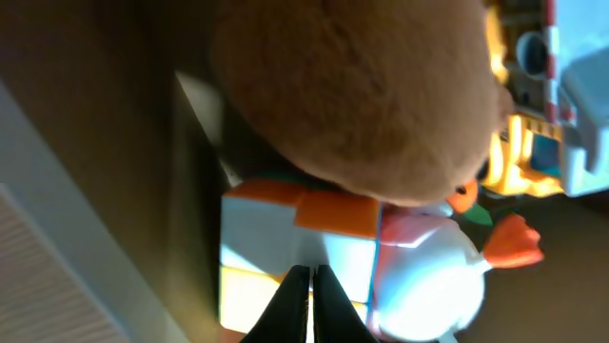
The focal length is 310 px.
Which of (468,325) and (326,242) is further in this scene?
(468,325)

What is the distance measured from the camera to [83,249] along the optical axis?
0.064m

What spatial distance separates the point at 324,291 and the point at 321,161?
3.3cm

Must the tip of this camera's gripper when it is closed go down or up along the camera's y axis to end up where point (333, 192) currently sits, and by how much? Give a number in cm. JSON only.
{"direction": "up", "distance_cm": 2.6}

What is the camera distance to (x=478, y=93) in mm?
82

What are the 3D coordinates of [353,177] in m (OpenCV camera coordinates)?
(0.013, 0.002, 0.086)

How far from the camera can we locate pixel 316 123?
8.0cm

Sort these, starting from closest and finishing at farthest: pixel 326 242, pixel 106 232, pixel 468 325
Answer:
pixel 106 232 → pixel 326 242 → pixel 468 325

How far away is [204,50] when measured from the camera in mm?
139

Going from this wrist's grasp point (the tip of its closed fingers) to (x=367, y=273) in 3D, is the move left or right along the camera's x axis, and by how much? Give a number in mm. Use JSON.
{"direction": "right", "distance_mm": 20}

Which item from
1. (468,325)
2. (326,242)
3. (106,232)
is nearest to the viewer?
(106,232)

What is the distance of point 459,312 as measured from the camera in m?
0.114

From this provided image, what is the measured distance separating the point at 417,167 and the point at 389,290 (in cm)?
5.0

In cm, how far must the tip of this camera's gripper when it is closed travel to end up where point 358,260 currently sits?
1.8

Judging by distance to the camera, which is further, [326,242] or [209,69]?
[209,69]

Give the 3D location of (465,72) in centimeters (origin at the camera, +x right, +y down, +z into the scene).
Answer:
(4.0, -2.5, 7.8)

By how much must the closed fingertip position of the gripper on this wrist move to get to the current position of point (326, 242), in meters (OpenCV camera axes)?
(0.007, -0.011, 0.003)

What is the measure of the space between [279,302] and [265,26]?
0.065 metres

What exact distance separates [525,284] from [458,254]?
0.053 metres

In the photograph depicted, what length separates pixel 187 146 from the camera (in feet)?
0.435

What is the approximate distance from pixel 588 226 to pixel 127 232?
0.197 meters

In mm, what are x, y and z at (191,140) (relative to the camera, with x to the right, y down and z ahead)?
(-52, -14, 139)

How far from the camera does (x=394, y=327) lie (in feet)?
0.367

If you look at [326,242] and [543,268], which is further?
[543,268]

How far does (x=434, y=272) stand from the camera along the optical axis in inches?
4.27

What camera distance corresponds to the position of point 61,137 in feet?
0.215

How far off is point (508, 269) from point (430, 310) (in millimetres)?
61
